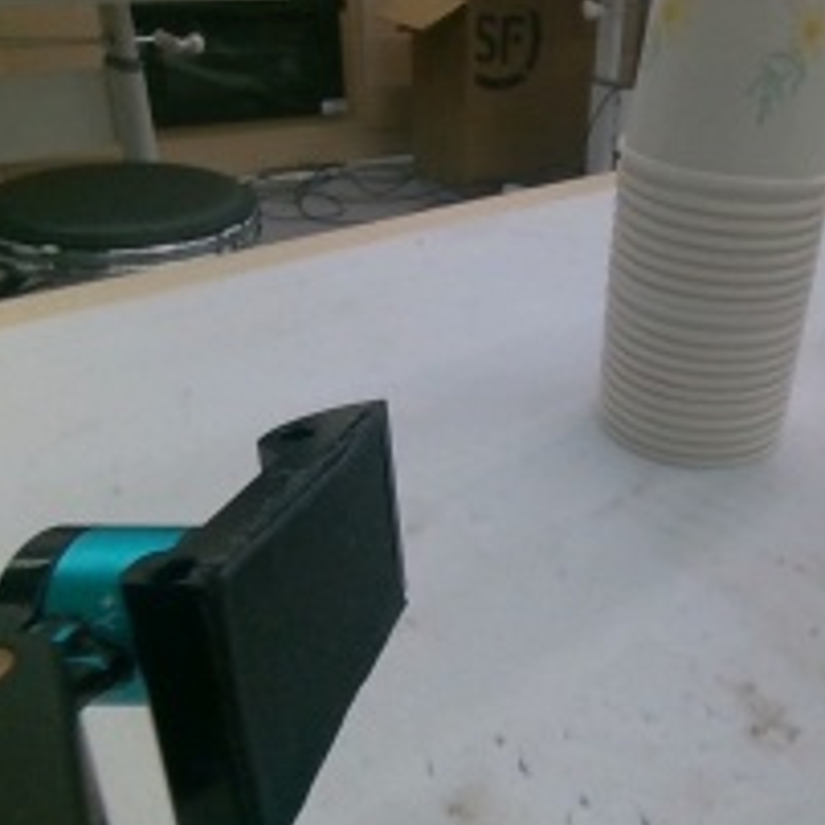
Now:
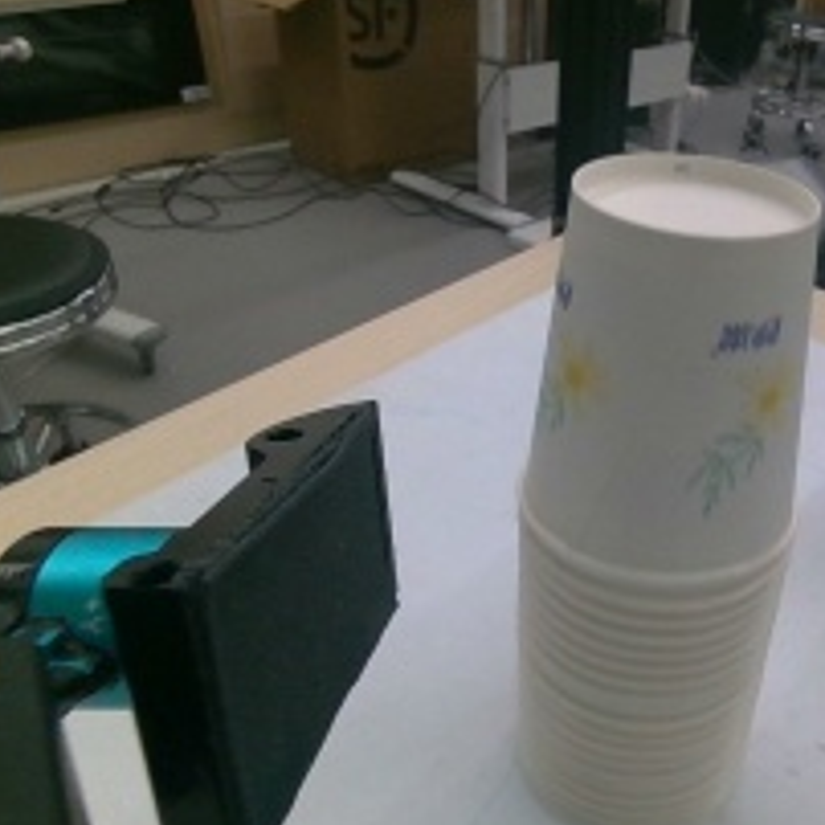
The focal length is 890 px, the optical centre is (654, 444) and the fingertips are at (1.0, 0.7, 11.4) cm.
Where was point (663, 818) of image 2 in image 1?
[713, 451]
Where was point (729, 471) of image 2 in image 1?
[778, 86]
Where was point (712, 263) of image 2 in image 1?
out of view
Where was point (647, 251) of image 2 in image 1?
out of view
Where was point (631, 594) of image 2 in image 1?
[698, 195]
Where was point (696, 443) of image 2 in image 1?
[754, 55]
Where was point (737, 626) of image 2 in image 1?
[781, 246]
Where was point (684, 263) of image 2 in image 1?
out of view
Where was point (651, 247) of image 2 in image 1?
out of view
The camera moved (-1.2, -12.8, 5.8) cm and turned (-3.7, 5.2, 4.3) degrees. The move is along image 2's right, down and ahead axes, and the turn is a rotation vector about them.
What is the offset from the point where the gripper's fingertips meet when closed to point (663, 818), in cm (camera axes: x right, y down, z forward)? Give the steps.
Same point in image 1: (713, 451)
Lens distortion: small
With the camera's turn undone = (713, 451) rotated by (3.7, -5.2, -4.3) degrees = (630, 392)
Shift in y = 392 − 818 = -426 px
Pixels from centre = 392 − 444 = -52 px
Depth = (focal length × move down − pixels from centre × move ahead) ÷ shift = (890 × (-12.8) − (-52) × 5.8) ÷ (-426) = (-11392 − (-301.6)) ÷ (-426) = -11090.4 ÷ (-426) = 26.0 cm
Right of the camera = (x − centre x) × depth ÷ focal length = (663 − 654) × 26.0 ÷ 890 = 0.3 cm
Down from the camera = (y − centre y) × depth ÷ focal length = (818 − 444) × 26.0 ÷ 890 = 10.9 cm
Offset = (right, down, depth) − fingertips = (0.3, 10.9, 26.0) − (1.0, 0.7, 11.4) = (-0.7, 10.2, 14.6) cm
Would the fingertips close on that exact spot? no
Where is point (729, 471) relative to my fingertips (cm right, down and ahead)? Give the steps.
Same point in image 1: (778, 86)
Lens distortion: small
With the camera's turn undone = (778, 86) rotated by (3.7, -5.2, -4.3) degrees = (669, 15)
Shift in y = 15 − 471 = -456 px
Pixels from centre = 15 − 444 = -429 px
Depth = (focal length × move down − pixels from centre × move ahead) ÷ shift = (890 × (-12.8) − (-429) × 5.8) ÷ (-456) = (-11392 − (-2488.2)) ÷ (-456) = -8903.8 ÷ (-456) = 19.5 cm
Right of the camera = (x − centre x) × depth ÷ focal length = (729 − 654) × 19.5 ÷ 890 = 1.6 cm
Down from the camera = (y − centre y) × depth ÷ focal length = (471 − 444) × 19.5 ÷ 890 = 0.6 cm
Offset = (right, down, depth) − fingertips = (1.6, 0.6, 19.5) − (1.0, 0.7, 11.4) = (0.6, -0.1, 8.1) cm
Would the fingertips close on that exact spot? no
